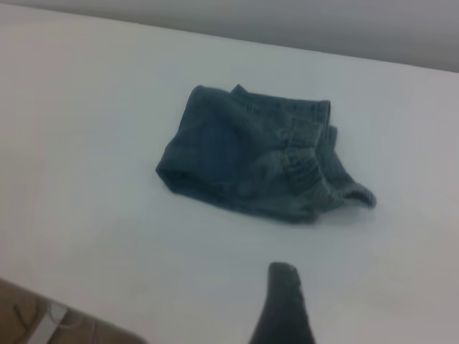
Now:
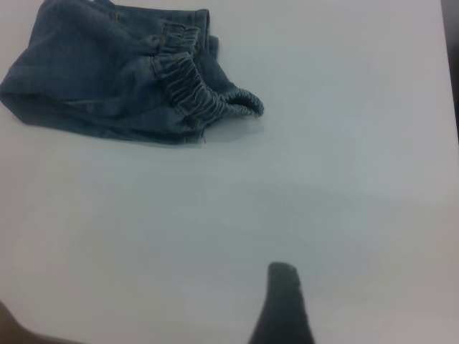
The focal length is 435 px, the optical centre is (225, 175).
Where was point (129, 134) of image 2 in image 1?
[255, 211]
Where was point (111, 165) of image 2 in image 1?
[238, 237]
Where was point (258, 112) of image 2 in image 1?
[371, 205]
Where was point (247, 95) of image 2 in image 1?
[362, 191]
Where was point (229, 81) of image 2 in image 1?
[346, 172]
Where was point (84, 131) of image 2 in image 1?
[219, 205]
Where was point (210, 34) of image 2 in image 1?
[330, 123]
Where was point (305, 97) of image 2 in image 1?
[417, 191]
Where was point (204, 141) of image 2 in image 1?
[319, 223]
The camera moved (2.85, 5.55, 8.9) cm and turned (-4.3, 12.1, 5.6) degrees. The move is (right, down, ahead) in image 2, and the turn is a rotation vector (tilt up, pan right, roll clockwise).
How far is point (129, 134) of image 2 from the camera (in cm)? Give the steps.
In image 1: (255, 211)
Lens distortion: small
With the camera's turn undone = (255, 211) rotated by (4.3, -12.1, -5.6) degrees = (165, 180)
Disparity in y = 180 - 134 = 46 px
Pixels from centre = 180 - 175 = 5 px
Depth = (focal length × move down - pixels from centre × move ahead) / disparity = (435 × 5.55 - 5 × 8.9) / 46 = (2414.25 - 44.5) / 46 = 2369.75 / 46 = 51.5 cm
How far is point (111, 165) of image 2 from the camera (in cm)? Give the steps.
In image 1: (238, 237)
Lens distortion: small
With the camera's turn undone = (238, 237) rotated by (4.3, -12.1, -5.6) degrees = (150, 208)
Disparity in y = 208 - 165 = 43 px
Pixels from centre = 208 - 175 = 33 px
Depth = (focal length × move down - pixels from centre × move ahead) / disparity = (435 × 5.55 - 33 × 8.9) / 43 = (2414.25 - 293.7) / 43 = 2120.55 / 43 = 49.3 cm
